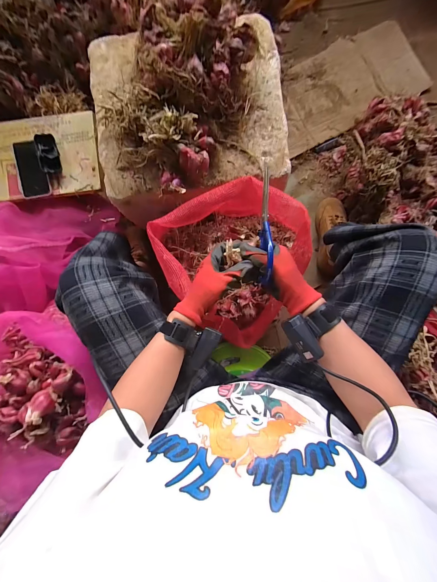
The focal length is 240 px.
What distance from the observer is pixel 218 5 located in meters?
0.435

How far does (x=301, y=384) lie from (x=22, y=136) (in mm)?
985

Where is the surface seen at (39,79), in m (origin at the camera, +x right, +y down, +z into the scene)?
(-0.563, -0.665, 0.750)

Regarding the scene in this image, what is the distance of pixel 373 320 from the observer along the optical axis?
38.0cm

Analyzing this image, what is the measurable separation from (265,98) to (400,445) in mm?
683

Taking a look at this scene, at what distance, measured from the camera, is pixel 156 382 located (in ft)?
1.154

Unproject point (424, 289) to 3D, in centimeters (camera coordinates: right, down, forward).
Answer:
(30.6, -0.2, 35.5)

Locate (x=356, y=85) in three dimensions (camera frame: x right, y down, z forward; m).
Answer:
(0.492, -0.733, 0.849)

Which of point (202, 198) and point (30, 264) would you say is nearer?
point (202, 198)

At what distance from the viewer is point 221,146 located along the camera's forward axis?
1.802 ft

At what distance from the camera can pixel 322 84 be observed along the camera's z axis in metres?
0.854

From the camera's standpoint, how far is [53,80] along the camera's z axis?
742 millimetres

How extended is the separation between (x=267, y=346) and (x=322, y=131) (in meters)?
0.782

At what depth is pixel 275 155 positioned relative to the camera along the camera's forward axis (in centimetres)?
55.3

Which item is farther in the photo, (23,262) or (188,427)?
(23,262)

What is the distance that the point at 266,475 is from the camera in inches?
8.09

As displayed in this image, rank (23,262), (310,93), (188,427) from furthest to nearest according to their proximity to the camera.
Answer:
1. (310,93)
2. (23,262)
3. (188,427)

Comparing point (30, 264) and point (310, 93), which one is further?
point (310, 93)

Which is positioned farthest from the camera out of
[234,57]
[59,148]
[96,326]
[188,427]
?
[59,148]

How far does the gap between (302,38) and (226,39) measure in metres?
0.659

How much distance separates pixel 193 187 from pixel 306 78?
2.309 ft

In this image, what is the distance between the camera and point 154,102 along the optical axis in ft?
1.665

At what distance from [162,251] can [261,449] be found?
1.350ft
